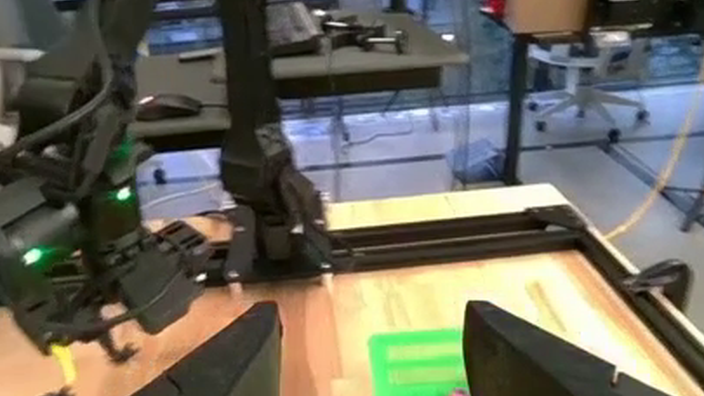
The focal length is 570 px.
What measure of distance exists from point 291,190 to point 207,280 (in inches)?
5.98

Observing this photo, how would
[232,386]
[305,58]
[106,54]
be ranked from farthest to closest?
[305,58] → [106,54] → [232,386]

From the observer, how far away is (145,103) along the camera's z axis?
102.9 cm

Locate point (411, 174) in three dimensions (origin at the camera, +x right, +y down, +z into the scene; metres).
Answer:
(0.301, -0.118, 2.928)

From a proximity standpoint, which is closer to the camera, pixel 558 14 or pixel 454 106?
pixel 558 14

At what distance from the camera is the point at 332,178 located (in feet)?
9.589

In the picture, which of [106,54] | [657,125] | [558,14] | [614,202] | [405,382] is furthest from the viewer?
[657,125]

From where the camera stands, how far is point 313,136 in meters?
3.474

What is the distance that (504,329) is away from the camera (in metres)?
0.090

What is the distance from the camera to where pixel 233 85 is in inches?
22.64

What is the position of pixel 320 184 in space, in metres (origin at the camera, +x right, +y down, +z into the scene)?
(-0.159, -0.063, 2.826)

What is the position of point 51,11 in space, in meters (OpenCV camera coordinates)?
(-1.461, -0.906, 2.696)

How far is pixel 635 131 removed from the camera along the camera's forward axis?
3.312 m

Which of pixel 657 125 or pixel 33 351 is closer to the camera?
pixel 33 351

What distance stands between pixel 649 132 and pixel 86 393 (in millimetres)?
3421

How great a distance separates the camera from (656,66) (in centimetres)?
352.6

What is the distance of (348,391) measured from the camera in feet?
1.654

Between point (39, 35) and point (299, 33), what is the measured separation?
6.660 ft

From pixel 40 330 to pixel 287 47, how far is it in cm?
75.6

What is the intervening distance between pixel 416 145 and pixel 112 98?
291.7cm

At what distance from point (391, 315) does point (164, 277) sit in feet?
0.816

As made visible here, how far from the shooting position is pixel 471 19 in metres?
3.436
